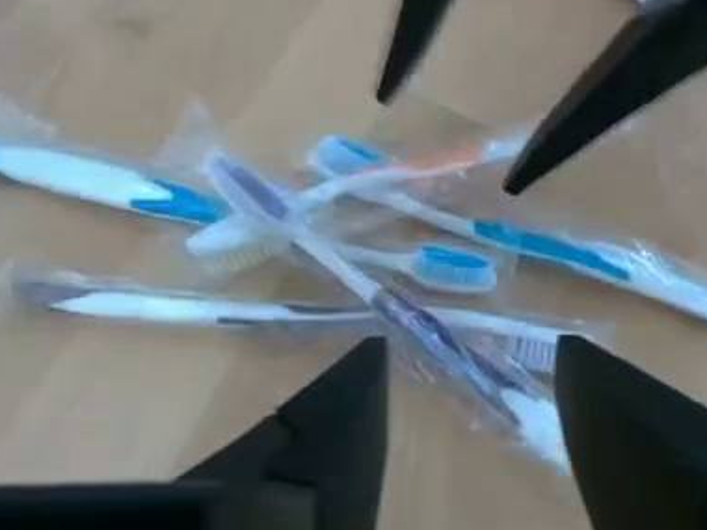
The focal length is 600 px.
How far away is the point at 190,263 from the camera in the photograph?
0.676 ft

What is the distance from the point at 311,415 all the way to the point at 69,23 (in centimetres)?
22.0

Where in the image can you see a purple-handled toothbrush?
(426, 333)

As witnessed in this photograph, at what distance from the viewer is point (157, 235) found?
0.684 ft

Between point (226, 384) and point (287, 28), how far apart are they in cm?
14.6

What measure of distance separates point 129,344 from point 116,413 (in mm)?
21

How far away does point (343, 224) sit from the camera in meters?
0.218

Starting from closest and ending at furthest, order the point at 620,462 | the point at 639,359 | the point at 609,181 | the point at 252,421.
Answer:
the point at 620,462 < the point at 252,421 < the point at 639,359 < the point at 609,181

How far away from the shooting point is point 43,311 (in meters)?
0.195

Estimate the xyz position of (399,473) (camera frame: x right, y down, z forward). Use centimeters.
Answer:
(1.5, 6.5, 18.9)

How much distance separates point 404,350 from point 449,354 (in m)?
0.015

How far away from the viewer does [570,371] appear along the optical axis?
0.305 feet

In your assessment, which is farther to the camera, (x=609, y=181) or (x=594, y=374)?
(x=609, y=181)

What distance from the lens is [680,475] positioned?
0.204 feet

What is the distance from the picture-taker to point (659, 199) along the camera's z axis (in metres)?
0.240

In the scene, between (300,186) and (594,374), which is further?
(300,186)

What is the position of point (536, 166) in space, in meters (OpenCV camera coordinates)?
(0.042, -0.022, 0.134)

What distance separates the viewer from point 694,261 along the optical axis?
0.231 metres
